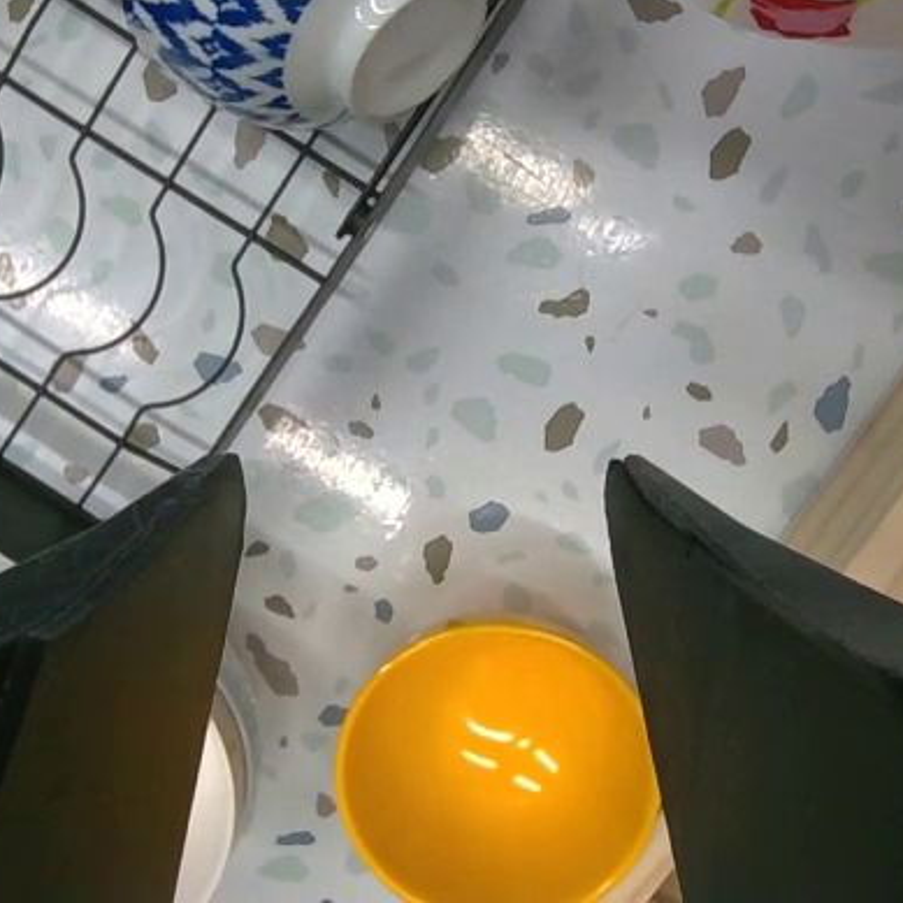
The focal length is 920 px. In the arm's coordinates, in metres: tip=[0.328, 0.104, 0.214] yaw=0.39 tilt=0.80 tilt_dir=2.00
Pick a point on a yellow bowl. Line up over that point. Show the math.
Yellow bowl: at (495, 769)
Going straight down, the gripper lands at: (450, 366)
Error right in the picture ≈ 0.017 m
Error up in the picture ≈ -0.152 m
Picture right, in the arm's axes = (cos(yaw), sin(yaw)) = (cos(0.39), sin(0.39)) = (0.925, 0.380)
Picture up, in the arm's axes = (-sin(yaw), cos(yaw)) = (-0.380, 0.925)
Move = error right × picture right + error up × picture up = 0.017 × (0.925, 0.380) + (-0.152) × (-0.380, 0.925) = (0.073, -0.134) m
Goal = tip + move = (0.328, 0.104) + (0.073, -0.134) = (0.401, -0.030) m
Distance to move = √(0.073² + (-0.134)²) = 0.153 m
Lined up before moving (within 0.02 m)? 0.153 ≥ 0.02, so no
